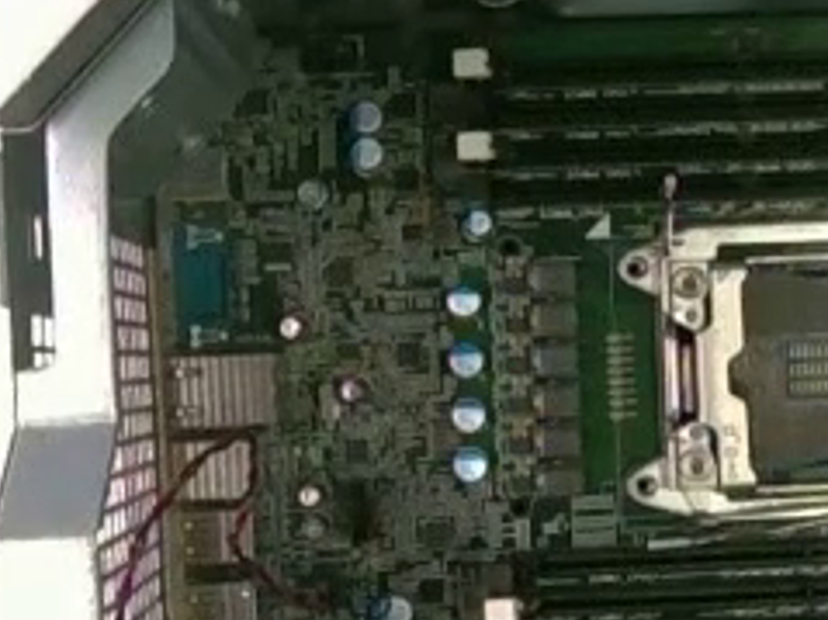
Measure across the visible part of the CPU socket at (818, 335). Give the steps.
Real size: about 7.4 cm
Edge pixels: (814, 222), (826, 509)
Size in pixels = sqrt((826 - 814)^2 + (509 - 222)^2) = 287 px
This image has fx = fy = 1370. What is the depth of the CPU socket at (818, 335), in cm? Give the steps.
Distance = focal length * real size / size in pixels = 1370 * 7.4 / 287 = 35.3 cm
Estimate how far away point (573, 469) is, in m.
0.348
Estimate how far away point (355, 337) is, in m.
0.347
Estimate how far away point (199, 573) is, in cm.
33.0
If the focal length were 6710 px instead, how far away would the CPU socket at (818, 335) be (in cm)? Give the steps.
Distance = focal length * real size / size in pixels = 6710 * 7.4 / 287 = 173.0 cm
